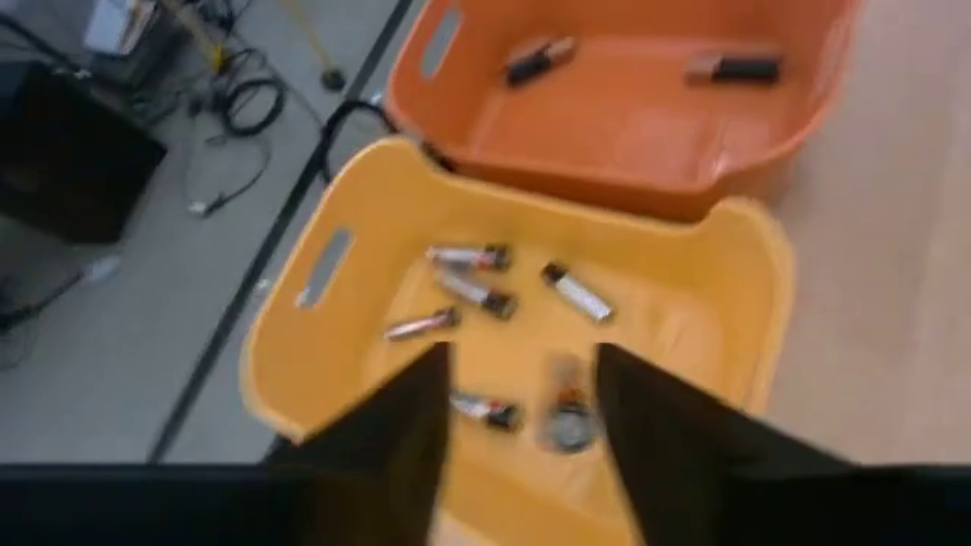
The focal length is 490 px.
(1) How far is the orange bin near [615, 137] from me, looking through this camera?
Solution: roughly 28.7 centimetres
(2) what in-plane offset gets the end effector aligned with the orange bin near [615, 137] in the wrist cam view
Solution: right 6.3 centimetres; up 3.5 centimetres
(3) From the wrist camera view, is the small battery near [584, 301] on the gripper's left side?
Solution: no
(4) What is the depth gap between the gripper fingertips and the small battery near [584, 301], along the approach direction only?
Solution: roughly 13.3 centimetres
